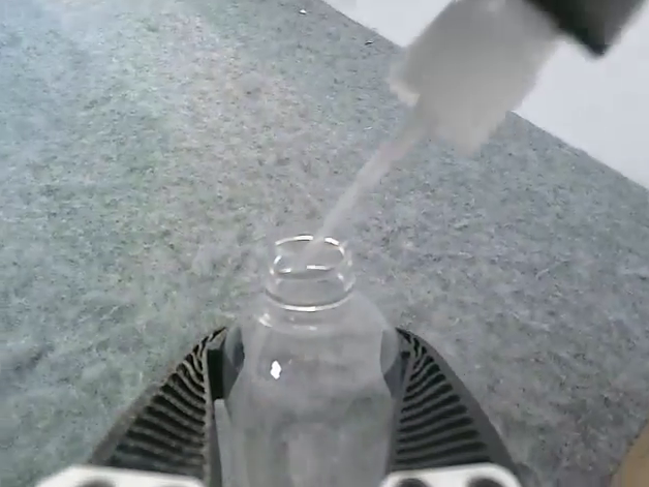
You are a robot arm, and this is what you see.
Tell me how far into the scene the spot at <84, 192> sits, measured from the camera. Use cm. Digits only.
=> 28.0
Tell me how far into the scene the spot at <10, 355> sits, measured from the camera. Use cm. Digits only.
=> 21.3
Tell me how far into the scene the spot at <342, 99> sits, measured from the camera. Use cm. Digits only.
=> 38.6
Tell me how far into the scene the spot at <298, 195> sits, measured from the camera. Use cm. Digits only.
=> 30.2
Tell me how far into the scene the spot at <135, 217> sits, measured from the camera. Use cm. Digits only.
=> 27.3
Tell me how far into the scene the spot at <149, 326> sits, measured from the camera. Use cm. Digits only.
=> 23.0
